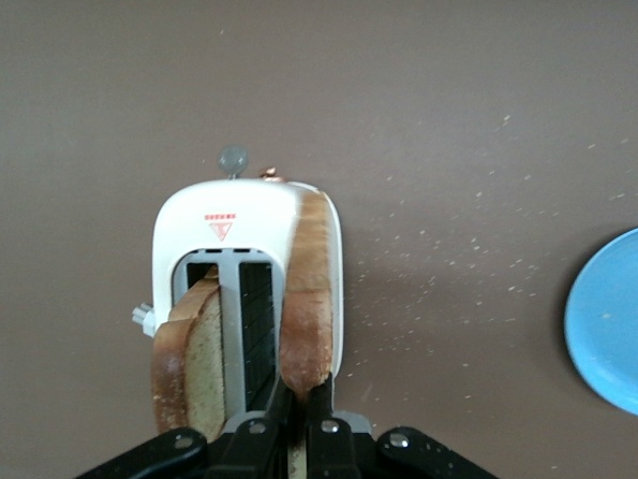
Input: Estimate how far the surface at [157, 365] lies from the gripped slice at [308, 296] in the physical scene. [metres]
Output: Approx. 0.138 metres.
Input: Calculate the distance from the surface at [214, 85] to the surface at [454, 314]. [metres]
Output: Approx. 0.363 metres.
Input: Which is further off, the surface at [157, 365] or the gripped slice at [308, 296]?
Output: The surface at [157, 365].
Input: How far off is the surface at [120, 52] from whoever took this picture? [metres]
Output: Approx. 0.474 metres.
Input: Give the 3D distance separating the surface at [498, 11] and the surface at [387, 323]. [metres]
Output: Approx. 0.343 metres.
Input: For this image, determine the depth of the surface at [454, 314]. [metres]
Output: Approx. 0.445 metres.
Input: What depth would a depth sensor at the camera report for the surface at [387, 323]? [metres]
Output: Approx. 0.457 metres.
